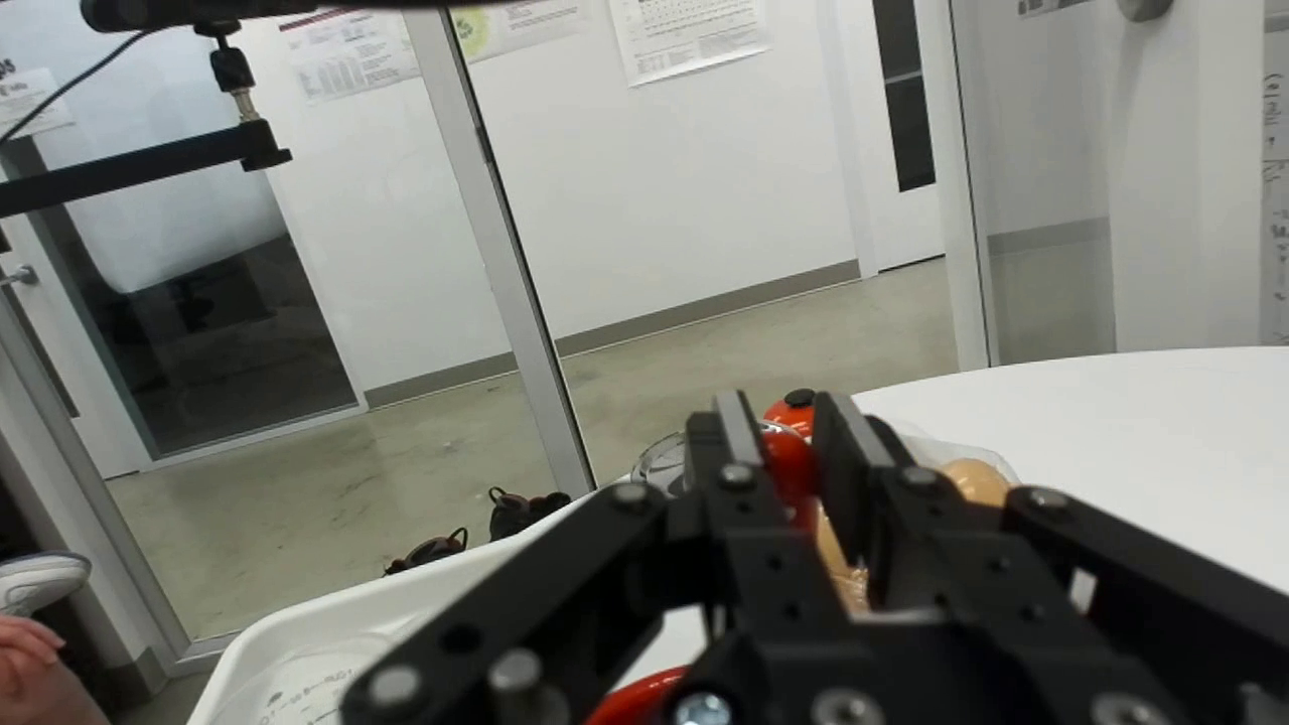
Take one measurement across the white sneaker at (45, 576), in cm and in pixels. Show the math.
Real span ~ 7.5 cm
Edge pixels: (45, 553), (45, 605)
Span in pixels = 605 - 553 = 52 px
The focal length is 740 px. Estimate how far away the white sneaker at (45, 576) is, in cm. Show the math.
Distance = focal length * real span / span in pixels = 740 * 7.5 / 52 = 106.7 cm
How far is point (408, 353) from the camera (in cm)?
262.8
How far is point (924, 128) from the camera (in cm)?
271.7
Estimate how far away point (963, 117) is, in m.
1.160
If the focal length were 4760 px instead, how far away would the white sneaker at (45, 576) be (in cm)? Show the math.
Distance = focal length * real span / span in pixels = 4760 * 7.5 / 52 = 686.5 cm
